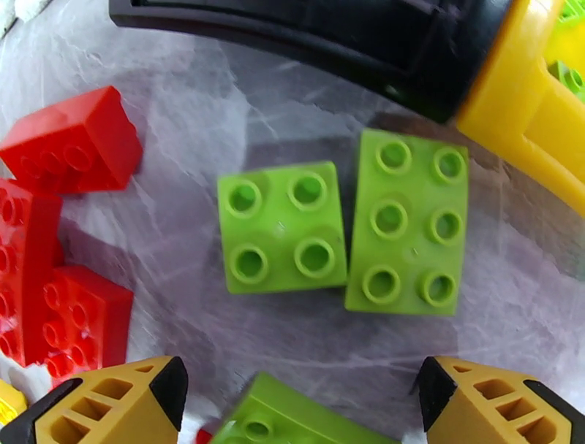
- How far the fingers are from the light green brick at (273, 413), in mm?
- 18 mm
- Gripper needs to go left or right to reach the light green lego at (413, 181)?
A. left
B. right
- B.
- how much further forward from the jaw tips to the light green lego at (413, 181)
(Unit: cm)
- 1.5 cm
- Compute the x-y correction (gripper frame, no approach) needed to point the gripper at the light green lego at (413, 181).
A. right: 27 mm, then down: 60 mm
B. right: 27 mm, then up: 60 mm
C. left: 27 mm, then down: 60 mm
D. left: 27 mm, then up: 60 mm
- B.
